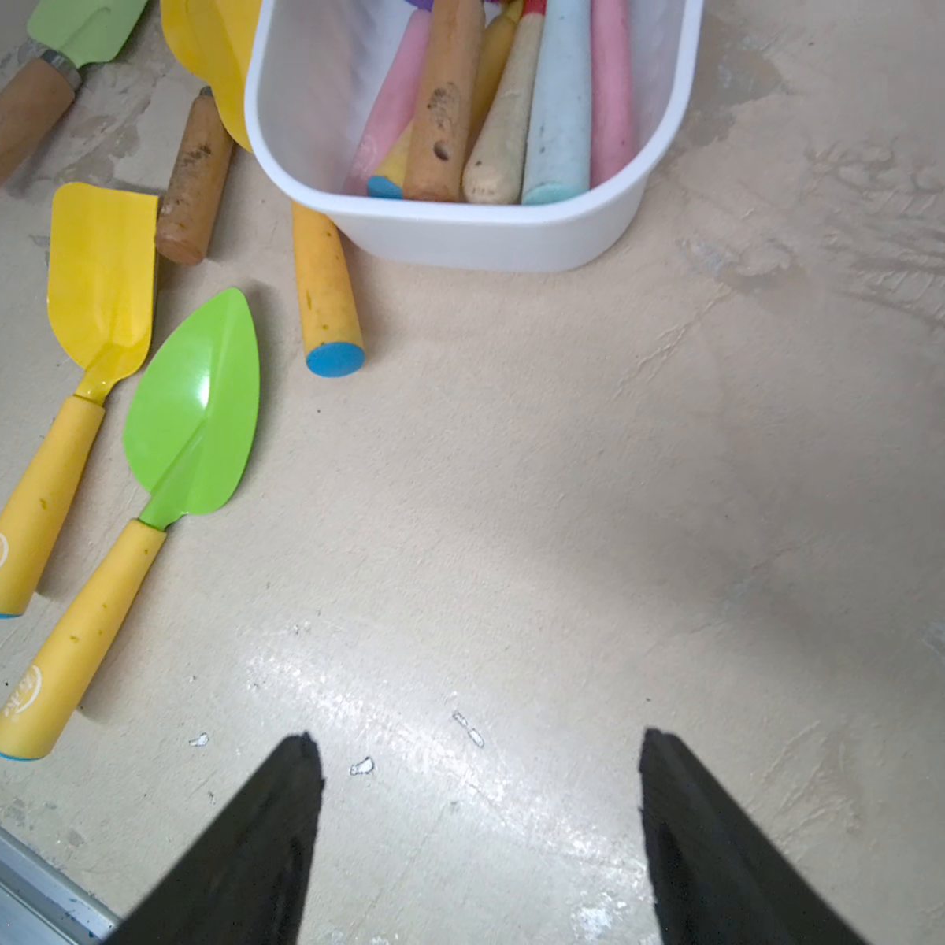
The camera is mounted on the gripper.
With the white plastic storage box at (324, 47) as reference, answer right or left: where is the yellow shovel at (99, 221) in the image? Left.
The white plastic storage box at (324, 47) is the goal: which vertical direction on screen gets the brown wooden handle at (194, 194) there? Up.
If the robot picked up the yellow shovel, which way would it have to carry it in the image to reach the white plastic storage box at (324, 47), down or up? Up.
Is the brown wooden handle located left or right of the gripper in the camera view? Left.
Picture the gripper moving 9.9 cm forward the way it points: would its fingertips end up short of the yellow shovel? Yes.
